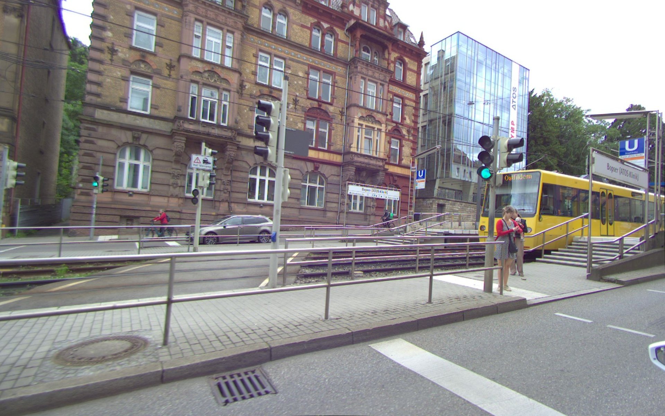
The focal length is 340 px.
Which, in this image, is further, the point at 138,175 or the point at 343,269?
the point at 138,175

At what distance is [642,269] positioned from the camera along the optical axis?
9.51 m

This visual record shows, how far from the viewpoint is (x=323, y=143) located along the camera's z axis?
32898 mm

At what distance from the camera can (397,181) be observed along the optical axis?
102ft

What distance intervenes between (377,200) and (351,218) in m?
3.17

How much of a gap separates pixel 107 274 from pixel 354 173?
74.7ft

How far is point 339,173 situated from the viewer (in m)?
27.7

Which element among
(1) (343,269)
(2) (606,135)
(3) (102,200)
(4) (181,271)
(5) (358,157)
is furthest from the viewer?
(2) (606,135)

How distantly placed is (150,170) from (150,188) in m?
1.09

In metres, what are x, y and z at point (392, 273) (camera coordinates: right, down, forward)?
(1.39, 1.47, 8.26)

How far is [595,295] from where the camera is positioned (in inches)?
268

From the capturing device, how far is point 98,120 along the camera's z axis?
19222 mm

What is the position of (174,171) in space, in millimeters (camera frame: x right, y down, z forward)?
(-9976, -2319, 21212)

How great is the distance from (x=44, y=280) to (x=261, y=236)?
35.8 ft

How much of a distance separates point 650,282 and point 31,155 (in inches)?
1202

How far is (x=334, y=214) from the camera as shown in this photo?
1084 inches

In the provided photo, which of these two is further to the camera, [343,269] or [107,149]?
[107,149]

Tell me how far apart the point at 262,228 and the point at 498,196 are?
456 inches

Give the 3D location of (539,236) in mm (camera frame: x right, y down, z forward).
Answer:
(7076, 850, 11805)

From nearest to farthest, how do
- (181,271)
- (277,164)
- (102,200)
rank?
(277,164)
(181,271)
(102,200)

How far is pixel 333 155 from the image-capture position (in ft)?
90.4

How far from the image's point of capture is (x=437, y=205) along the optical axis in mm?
34733
